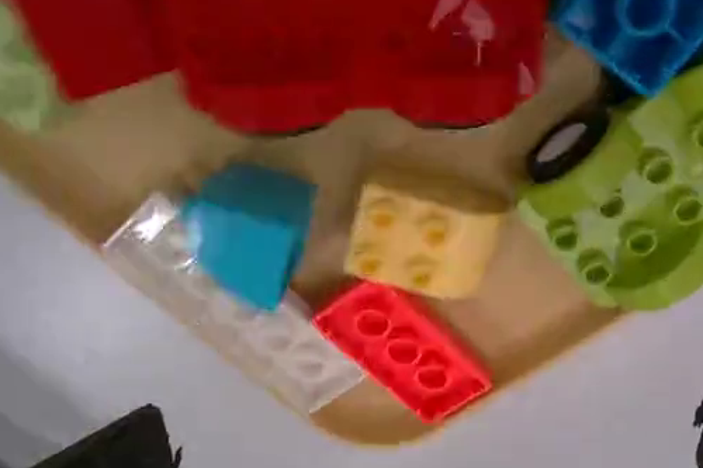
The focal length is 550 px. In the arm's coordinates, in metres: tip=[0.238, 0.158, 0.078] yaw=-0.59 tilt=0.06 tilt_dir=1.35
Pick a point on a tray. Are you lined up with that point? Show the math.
Tray: pixel (527, 312)
Going straight down, the gripper lands at: (441, 238)
Offset right in the image ≈ 0.032 m
Offset up in the image ≈ -0.041 m
Image right, in the arm's axes = (cos(yaw), sin(yaw)) = (cos(-0.59), sin(-0.59)) = (0.831, -0.556)
Image up, in the arm's axes = (-sin(yaw), cos(yaw)) = (0.556, 0.831)
Move = offset right × image right + offset up × image up = 0.032 × (0.831, -0.556) + (-0.041) × (0.556, 0.831) = (0.004, -0.052) m
Target = tip + move = (0.238, 0.158) + (0.004, -0.052) = (0.242, 0.106) m
Length of the move = √(0.004² + (-0.052)²) = 0.052 m
Lined up (within 0.02 m)? 0.052 ≥ 0.02, so no
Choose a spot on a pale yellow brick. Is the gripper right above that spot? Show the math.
Pale yellow brick: pixel (421, 241)
Going straight down, the gripper lands at: (441, 238)
Offset right in the image ≈ -0.007 m
Offset up in the image ≈ -0.001 m
Image right, in the arm's axes = (cos(yaw), sin(yaw)) = (cos(-0.59), sin(-0.59)) = (0.831, -0.556)
Image up, in the arm's axes = (-sin(yaw), cos(yaw)) = (0.556, 0.831)
Move = offset right × image right + offset up × image up = -0.007 × (0.831, -0.556) + (-0.001) × (0.556, 0.831) = (-0.006, 0.003) m
Target = tip + move = (0.238, 0.158) + (-0.006, 0.003) = (0.232, 0.161) m
Length of the move = √((-0.006)² + 0.003²) = 0.007 m
Lined up (within 0.02 m)? 0.007 < 0.02, so yes
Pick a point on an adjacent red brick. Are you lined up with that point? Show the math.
Adjacent red brick: pixel (401, 350)
Going straight down, the gripper lands at: (441, 238)
Offset right in the image ≈ -0.015 m
Offset up in the image ≈ -0.050 m
Image right, in the arm's axes = (cos(yaw), sin(yaw)) = (cos(-0.59), sin(-0.59)) = (0.831, -0.556)
Image up, in the arm's axes = (-sin(yaw), cos(yaw)) = (0.556, 0.831)
Move = offset right × image right + offset up × image up = -0.015 × (0.831, -0.556) + (-0.050) × (0.556, 0.831) = (-0.040, -0.033) m
Target = tip + move = (0.238, 0.158) + (-0.040, -0.033) = (0.198, 0.125) m
Length of the move = √((-0.040)² + (-0.033)²) = 0.052 m
Lined up (within 0.02 m)? 0.052 ≥ 0.02, so no
